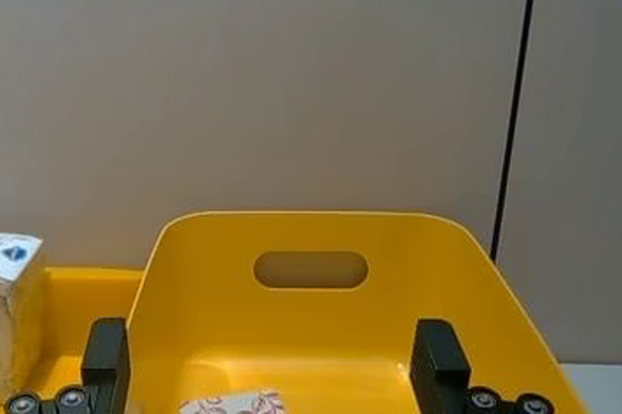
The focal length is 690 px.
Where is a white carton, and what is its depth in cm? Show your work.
Location: (0, 296)
Edge pixels: (1, 234), (1, 402)
Span in pixels = 402 - 234 = 168 px
Actual span ≈ 11.1 cm
Depth = focal length * actual span / span in pixels = 690 * 11.1 / 168 = 45.6 cm
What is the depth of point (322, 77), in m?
0.443
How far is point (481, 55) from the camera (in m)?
0.430
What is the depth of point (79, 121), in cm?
46.7
